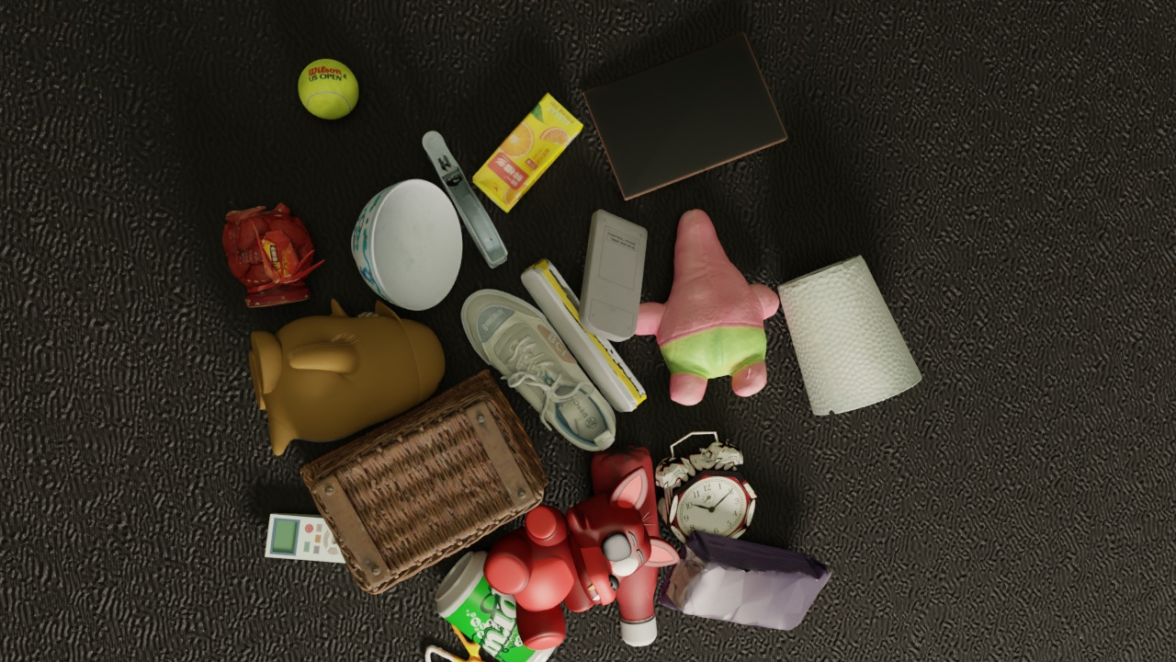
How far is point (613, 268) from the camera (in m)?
0.983
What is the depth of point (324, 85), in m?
0.913
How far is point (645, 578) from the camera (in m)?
0.978
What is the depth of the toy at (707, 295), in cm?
101.1
